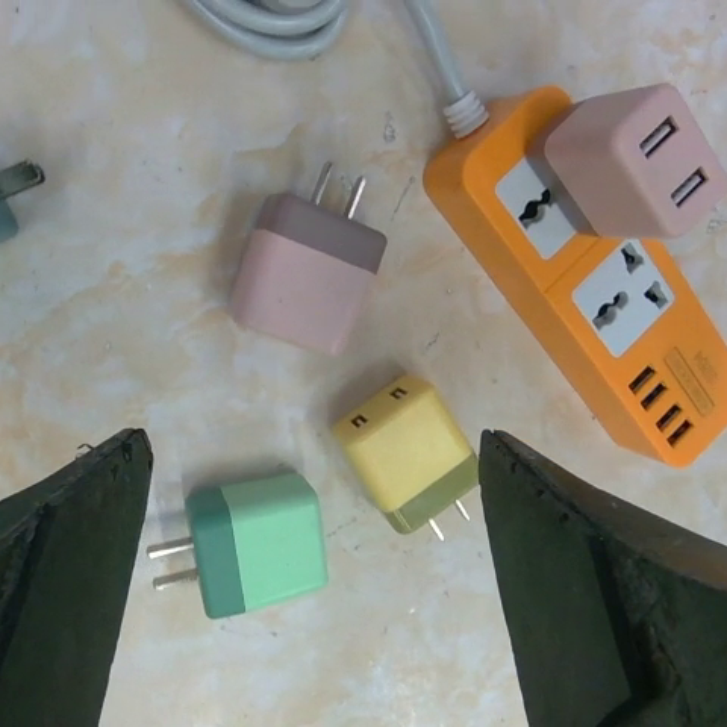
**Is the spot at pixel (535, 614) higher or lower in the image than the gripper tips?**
lower

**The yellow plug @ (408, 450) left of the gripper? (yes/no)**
no

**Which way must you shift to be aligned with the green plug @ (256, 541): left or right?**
left

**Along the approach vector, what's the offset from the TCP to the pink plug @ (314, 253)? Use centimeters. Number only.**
8.2

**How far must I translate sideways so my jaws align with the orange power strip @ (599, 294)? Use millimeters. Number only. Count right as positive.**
103

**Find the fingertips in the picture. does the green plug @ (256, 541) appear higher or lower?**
lower

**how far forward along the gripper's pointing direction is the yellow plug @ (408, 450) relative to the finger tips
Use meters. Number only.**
0.046

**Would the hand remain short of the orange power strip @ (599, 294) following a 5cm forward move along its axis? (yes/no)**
yes

